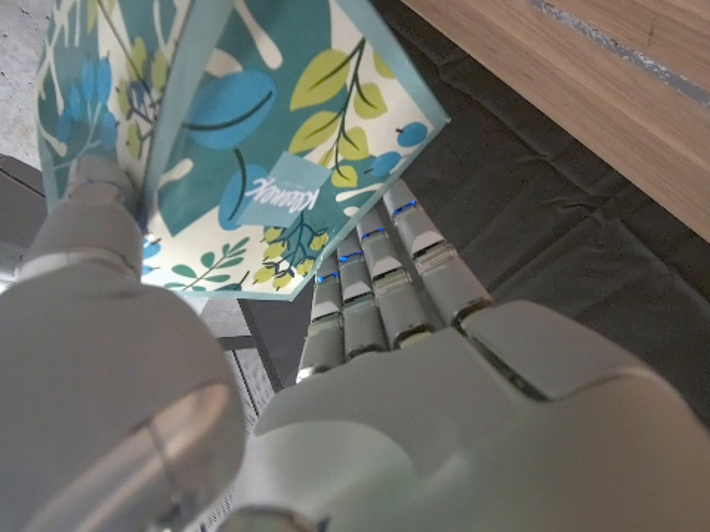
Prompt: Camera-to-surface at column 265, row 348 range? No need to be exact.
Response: about 90 centimeters

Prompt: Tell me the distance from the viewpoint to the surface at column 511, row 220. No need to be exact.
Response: about 59 centimeters

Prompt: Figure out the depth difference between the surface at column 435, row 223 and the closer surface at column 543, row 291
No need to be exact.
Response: about 12 centimeters

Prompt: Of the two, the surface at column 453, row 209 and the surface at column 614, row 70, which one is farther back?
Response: the surface at column 453, row 209

